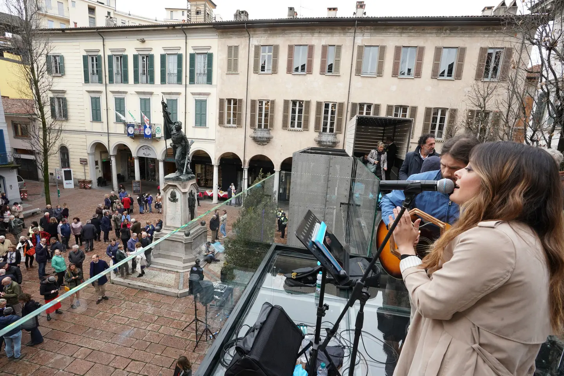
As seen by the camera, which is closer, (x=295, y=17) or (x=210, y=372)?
(x=210, y=372)

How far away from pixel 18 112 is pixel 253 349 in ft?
91.7

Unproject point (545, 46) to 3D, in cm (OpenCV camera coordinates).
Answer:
(613, -330, 677)

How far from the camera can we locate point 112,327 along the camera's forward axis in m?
1.75

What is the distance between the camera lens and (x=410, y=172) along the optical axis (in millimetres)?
4762

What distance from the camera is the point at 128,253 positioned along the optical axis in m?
5.40

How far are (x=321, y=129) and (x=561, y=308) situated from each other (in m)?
15.5

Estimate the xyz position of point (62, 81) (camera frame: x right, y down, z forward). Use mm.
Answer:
(-15301, -7439, 20281)

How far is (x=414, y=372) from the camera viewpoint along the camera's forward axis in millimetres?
1263

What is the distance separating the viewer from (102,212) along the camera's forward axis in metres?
11.7

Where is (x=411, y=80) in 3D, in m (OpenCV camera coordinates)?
(6.65, -5.50, 14.90)

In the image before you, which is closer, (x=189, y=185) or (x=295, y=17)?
(x=189, y=185)

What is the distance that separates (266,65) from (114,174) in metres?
13.0

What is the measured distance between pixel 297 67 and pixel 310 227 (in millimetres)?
15589

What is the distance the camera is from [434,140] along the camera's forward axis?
4359 millimetres

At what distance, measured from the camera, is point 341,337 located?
314 centimetres

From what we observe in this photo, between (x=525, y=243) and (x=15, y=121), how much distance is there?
30.0 metres

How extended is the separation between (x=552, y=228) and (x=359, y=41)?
16.4 meters

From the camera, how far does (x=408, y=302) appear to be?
315 centimetres

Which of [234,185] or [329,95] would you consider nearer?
[329,95]

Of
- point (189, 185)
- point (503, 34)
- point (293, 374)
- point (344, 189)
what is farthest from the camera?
point (503, 34)

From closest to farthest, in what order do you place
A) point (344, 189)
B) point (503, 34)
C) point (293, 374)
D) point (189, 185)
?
point (293, 374), point (344, 189), point (189, 185), point (503, 34)

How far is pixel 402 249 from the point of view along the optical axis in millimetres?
1488
